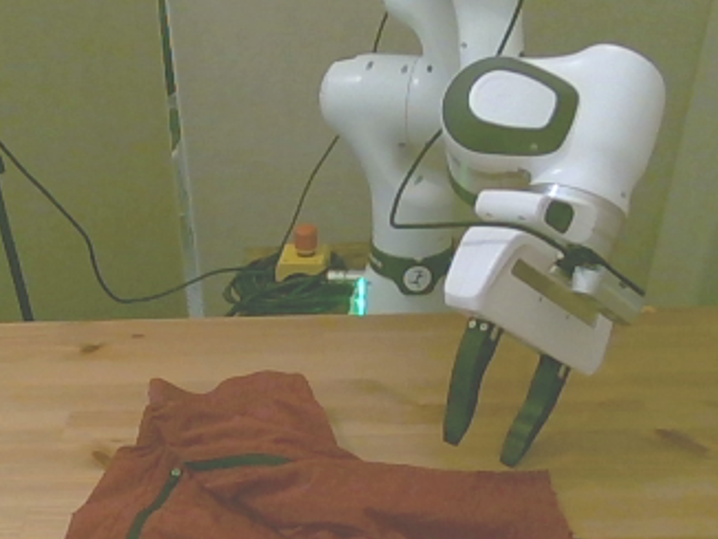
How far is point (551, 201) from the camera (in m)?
0.66
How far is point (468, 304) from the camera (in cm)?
66.2
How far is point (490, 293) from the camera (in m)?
0.66
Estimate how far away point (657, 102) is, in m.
0.69
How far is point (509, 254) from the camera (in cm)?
65.3
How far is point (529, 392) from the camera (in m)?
0.75
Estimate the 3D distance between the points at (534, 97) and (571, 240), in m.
0.12
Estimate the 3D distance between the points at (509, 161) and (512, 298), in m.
0.12
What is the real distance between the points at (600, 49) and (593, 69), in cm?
2.1
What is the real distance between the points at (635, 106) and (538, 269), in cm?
14.9
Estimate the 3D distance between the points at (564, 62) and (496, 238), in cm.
17.6
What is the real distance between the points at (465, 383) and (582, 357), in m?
0.13
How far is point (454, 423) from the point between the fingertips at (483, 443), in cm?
4.8
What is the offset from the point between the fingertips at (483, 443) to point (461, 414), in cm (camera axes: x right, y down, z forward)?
-2.6, -2.6, -3.6
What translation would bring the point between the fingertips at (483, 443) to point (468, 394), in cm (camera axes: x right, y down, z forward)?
-2.1, -4.2, -3.9
